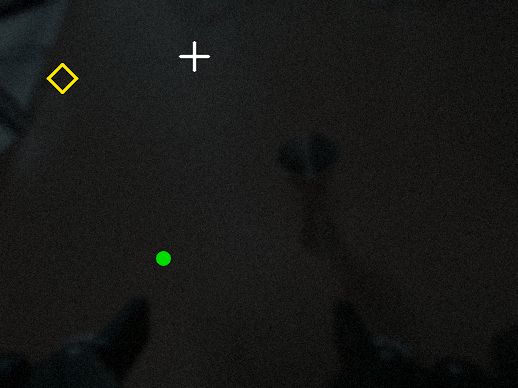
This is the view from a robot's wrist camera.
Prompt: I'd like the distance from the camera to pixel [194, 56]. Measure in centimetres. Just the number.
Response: 68.4

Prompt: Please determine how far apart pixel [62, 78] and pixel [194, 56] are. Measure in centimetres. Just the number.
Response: 36.4

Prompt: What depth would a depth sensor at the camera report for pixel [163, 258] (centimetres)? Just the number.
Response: 35.3

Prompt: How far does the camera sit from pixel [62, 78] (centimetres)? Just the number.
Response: 77.9

